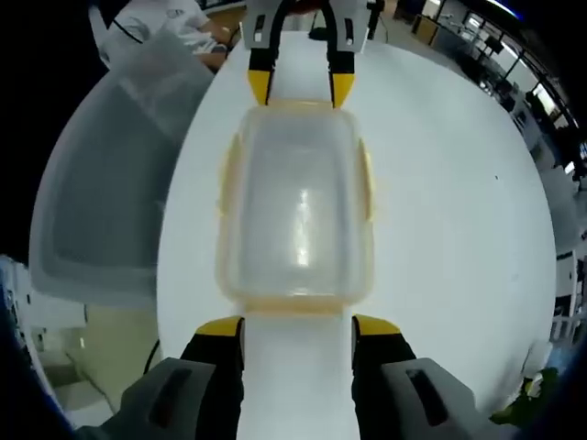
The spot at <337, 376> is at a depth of 0.16 m.
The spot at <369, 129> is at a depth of 0.24 m.
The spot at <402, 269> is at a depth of 0.19 m.
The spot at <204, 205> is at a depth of 0.21 m.
